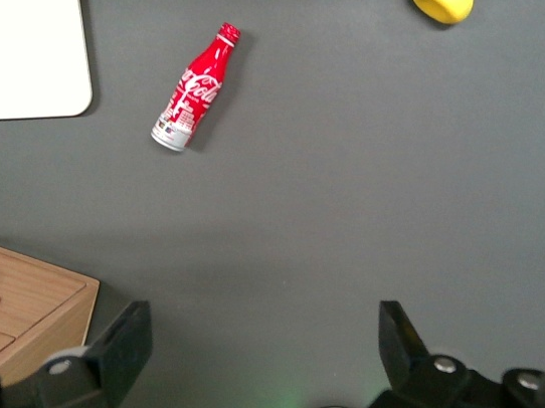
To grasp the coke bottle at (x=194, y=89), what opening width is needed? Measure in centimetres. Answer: 5.1 cm wide.
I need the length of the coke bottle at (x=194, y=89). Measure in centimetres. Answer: I'd guess 19.1 cm.
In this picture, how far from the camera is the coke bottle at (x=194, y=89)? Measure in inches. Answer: Roughly 20.5 in.
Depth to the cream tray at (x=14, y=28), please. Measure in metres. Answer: Maybe 0.565 m.
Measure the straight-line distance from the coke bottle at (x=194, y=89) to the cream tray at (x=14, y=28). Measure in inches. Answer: I get 11.7 in.
